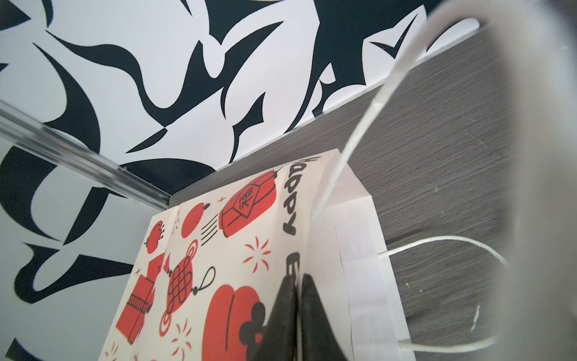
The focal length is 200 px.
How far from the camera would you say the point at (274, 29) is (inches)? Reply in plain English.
The distance from the camera to the point at (274, 29) is 12.5 in.
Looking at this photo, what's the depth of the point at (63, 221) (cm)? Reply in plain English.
The estimated depth of the point at (63, 221) from the camera is 33.3 cm.
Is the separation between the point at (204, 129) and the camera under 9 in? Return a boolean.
false
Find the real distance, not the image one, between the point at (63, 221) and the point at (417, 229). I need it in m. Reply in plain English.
The distance separating the point at (63, 221) and the point at (417, 229) is roughly 0.538 m.
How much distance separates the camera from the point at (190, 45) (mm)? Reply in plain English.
The distance between the lens and the point at (190, 45) is 305 mm.
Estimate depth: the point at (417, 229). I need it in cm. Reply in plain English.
The point at (417, 229) appears at a camera distance of 23.8 cm.
